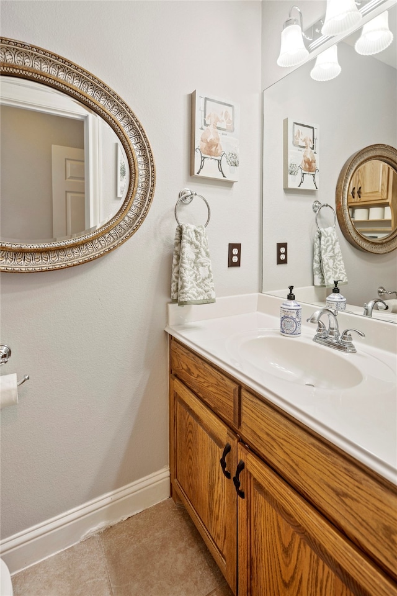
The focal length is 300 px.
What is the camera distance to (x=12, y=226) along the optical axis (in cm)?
98

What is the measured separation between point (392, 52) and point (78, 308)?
4.44ft

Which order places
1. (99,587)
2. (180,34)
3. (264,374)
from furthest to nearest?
(180,34) > (99,587) > (264,374)

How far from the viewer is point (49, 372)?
1.12 meters

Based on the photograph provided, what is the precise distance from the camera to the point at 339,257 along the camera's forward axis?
121 cm

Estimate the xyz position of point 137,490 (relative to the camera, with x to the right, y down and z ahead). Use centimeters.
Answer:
(-27, 85, 134)

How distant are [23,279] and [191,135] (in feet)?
2.92

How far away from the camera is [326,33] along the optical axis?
110cm

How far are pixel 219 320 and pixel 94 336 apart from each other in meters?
0.55

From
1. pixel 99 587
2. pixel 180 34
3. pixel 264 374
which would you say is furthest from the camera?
pixel 180 34

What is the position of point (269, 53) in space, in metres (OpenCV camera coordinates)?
(0.33, -1.15, 1.43)

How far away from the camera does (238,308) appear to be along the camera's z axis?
1.51m

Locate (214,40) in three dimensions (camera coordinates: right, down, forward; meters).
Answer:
(0.07, -1.13, 1.33)

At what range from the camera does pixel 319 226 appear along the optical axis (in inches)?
50.2

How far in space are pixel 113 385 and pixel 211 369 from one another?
0.48 meters

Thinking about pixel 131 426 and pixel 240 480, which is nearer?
pixel 240 480

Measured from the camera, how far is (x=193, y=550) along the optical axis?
1181 millimetres

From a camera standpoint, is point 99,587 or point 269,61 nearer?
point 99,587

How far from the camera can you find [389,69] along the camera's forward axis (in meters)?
0.97

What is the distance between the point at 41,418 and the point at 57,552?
0.54 metres

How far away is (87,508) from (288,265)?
1.35m

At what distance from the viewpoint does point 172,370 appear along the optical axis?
1.33 meters

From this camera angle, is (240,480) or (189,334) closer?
(240,480)
